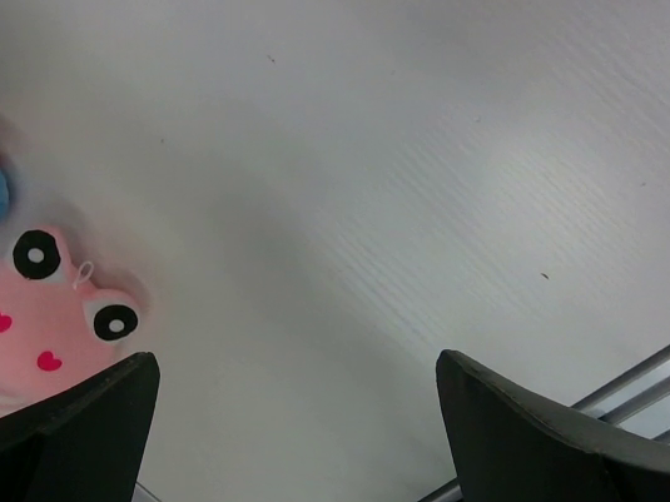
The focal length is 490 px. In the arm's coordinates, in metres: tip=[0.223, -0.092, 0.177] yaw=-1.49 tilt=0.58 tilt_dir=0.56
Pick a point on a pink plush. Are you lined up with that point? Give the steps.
Pink plush: at (23, 326)
Where the gripper would land: (375, 240)
Offset right in the picture ≈ -0.204 m
Offset up in the picture ≈ -0.049 m
Picture right, in the arm's axes = (cos(yaw), sin(yaw)) = (cos(-1.49), sin(-1.49)) = (0.081, -0.997)
Picture up, in the arm's axes = (-sin(yaw), cos(yaw)) = (0.997, 0.081)
Move = offset right × picture right + offset up × picture up = -0.204 × (0.081, -0.997) + (-0.049) × (0.997, 0.081) = (-0.065, 0.199) m
Target = tip + move = (0.223, -0.092) + (-0.065, 0.199) = (0.158, 0.107) m
Length of the move = √((-0.065)² + 0.199²) = 0.209 m
Lined up (within 0.02 m)? 0.209 ≥ 0.02, so no
